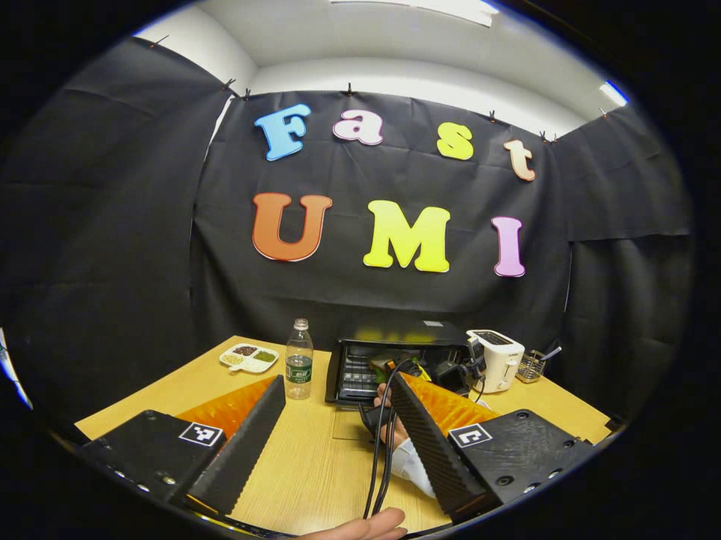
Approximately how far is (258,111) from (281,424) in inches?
51.02

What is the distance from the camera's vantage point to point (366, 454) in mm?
286

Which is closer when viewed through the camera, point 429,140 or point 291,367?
point 291,367

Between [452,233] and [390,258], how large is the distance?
27.5cm

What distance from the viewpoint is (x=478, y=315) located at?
85.3 centimetres

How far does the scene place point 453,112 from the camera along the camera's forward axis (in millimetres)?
896

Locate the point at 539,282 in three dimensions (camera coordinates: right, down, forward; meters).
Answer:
(0.781, 0.054, 0.828)

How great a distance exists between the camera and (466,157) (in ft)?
2.981

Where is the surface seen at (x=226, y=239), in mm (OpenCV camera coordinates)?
(-505, -135, 802)

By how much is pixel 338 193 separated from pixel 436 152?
0.494m

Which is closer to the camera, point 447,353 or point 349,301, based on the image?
point 447,353

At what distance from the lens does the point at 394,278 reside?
866 millimetres

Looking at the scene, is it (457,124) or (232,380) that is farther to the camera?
(457,124)

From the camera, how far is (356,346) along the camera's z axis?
41.9 cm

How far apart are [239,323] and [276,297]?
20.5 cm

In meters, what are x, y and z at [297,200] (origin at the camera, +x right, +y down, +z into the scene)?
(-0.235, -0.299, 0.848)

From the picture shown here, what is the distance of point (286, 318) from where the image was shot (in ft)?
2.720

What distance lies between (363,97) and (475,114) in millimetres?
587

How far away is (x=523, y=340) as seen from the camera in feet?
2.691

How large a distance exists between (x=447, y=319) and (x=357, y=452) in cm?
67.3

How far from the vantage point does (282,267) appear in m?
0.833
